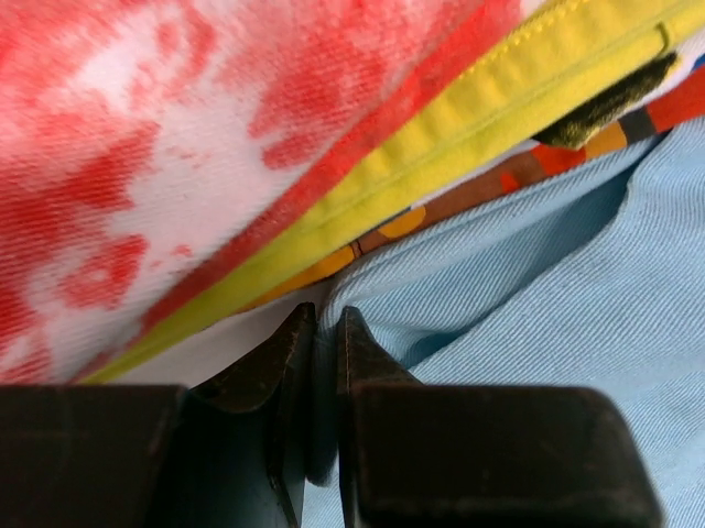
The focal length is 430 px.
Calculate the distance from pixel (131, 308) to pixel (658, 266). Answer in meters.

The distance is about 0.162m.

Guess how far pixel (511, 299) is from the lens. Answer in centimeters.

Looks like 14.4cm.

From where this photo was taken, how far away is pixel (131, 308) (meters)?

The depth is 0.066m.

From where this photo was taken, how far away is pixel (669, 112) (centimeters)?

The depth is 13.7cm.

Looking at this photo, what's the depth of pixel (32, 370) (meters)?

Looks like 0.061m.

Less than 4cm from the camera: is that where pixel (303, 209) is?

no

